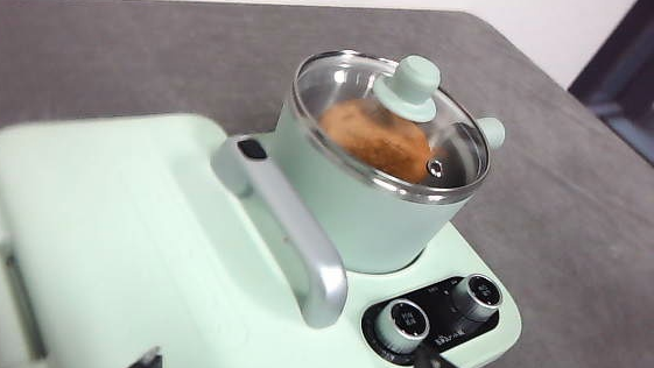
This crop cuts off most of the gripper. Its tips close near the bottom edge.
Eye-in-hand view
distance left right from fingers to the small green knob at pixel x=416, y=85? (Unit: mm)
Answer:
For the small green knob at pixel x=416, y=85: 84 millimetres to the right.
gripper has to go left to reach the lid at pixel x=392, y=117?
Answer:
No
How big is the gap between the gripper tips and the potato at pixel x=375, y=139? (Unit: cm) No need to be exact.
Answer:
Approximately 28 centimetres.
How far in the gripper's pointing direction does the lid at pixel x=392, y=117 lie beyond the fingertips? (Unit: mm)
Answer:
About 274 millimetres, forward only.
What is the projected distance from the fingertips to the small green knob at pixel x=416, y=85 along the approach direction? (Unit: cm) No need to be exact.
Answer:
About 27 centimetres along the axis.
